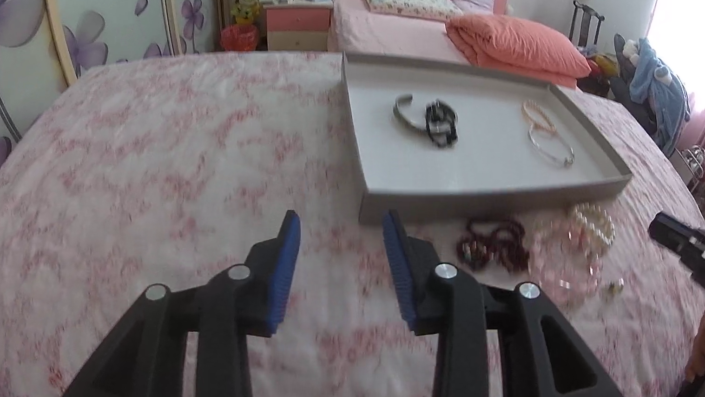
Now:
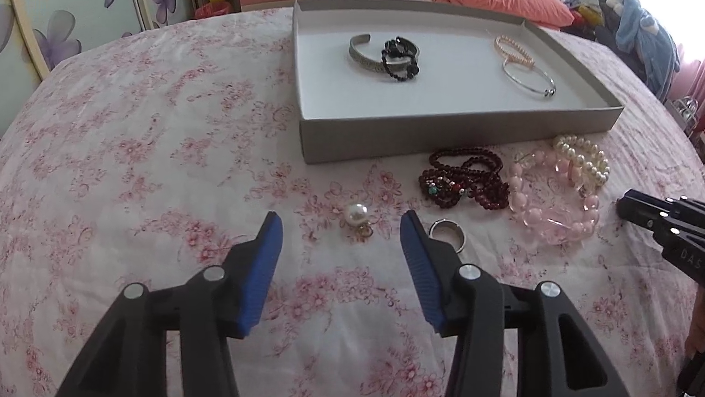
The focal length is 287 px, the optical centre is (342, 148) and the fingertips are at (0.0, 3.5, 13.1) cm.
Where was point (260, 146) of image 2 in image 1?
[314, 203]
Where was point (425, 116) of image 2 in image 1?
[470, 193]
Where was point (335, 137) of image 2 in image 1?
[393, 206]
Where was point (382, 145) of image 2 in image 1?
[426, 213]
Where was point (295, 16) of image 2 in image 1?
[345, 72]
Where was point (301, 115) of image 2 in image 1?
[365, 185]
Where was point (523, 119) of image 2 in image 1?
[547, 193]
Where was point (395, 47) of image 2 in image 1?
[436, 112]
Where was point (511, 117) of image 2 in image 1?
[538, 192]
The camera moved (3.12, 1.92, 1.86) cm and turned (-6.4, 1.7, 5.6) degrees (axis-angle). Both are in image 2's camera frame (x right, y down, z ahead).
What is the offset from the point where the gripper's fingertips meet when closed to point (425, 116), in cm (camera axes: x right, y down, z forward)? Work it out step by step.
In image 1: (470, 193)
Lens distortion: too large to triangulate
Estimated depth ≈ 15.3 cm
Right of the camera ≈ 4.6 cm
Down from the camera ≈ -1.8 cm
Offset = (right, down, depth) - fingertips = (4.6, -1.8, 15.3) - (0.0, 3.5, 13.1) = (4.6, -5.3, 2.2) cm
If I closed now, would that point be between the fingertips? no
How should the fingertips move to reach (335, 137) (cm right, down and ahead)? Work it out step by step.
In image 1: (393, 206)
Lens distortion: small
Corrected for the turn = (393, 206) rotated by (6.4, -1.7, -5.6) degrees = (387, 168)
Disparity in x = 387 - 335 = 52 px
Pixels from centre = 387 - 342 = 45 px
Depth = (focal length * move right - pixels from centre * move ahead) / disparity = (287 * 3.12 - 45 * 1.86) / 52 = (895.44 - 83.7) / 52 = 811.74 / 52 = 15.6 cm
Right of the camera = (x - centre x) * depth / focal length = (335 - 342) * 15.6 / 287 = -0.4 cm
Down from the camera = (y - centre y) * depth / focal length = (137 - 148) * 15.6 / 287 = -0.6 cm
Offset = (right, down, depth) - fingertips = (-0.4, -0.6, 15.6) - (0.0, 3.5, 13.1) = (-0.4, -4.1, 2.5) cm
If I closed now, would that point be between the fingertips? no
